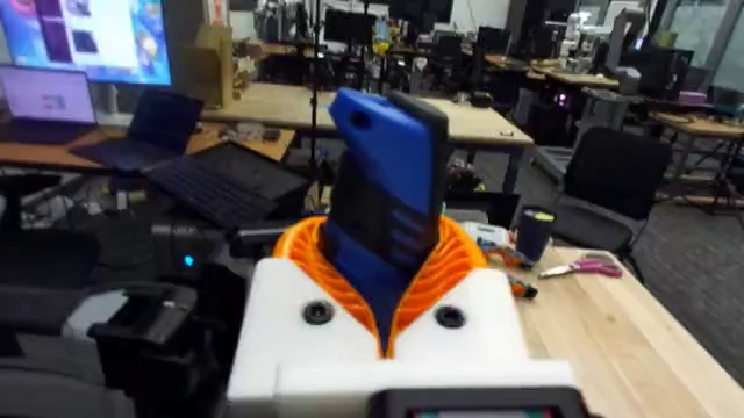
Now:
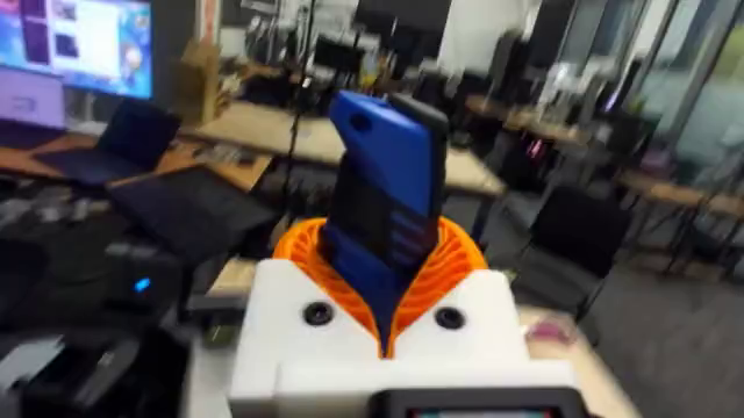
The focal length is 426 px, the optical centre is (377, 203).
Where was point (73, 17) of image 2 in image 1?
[88, 13]
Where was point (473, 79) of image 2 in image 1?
[491, 30]
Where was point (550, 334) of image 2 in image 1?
[594, 270]
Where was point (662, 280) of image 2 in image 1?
[709, 213]
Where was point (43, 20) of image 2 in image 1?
[60, 19]
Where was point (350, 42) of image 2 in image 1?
[360, 10]
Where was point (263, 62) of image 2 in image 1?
[275, 40]
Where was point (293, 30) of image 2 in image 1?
[301, 5]
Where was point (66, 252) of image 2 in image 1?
[113, 243]
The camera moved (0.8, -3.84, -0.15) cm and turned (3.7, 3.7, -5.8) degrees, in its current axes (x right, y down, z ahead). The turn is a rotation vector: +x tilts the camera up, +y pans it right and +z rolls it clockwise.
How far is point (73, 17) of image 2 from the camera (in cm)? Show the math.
Match in image 1: (88, 13)
Lens distortion: small
Corrected for the turn = (88, 13) rotated by (-3.7, -3.7, 5.8) degrees = (75, 8)
Disparity in y = 8 − 17 = -9 px, too small to triangulate
Depth by eye ≈ 155.8 cm
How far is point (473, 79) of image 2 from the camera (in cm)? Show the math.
Match in image 1: (491, 30)
Lens distortion: small
Corrected for the turn = (491, 30) rotated by (-3.7, -3.7, 5.8) degrees = (475, 74)
Disparity in y = 74 − 79 = -5 px, too small to triangulate
Depth by eye ≈ 464.0 cm
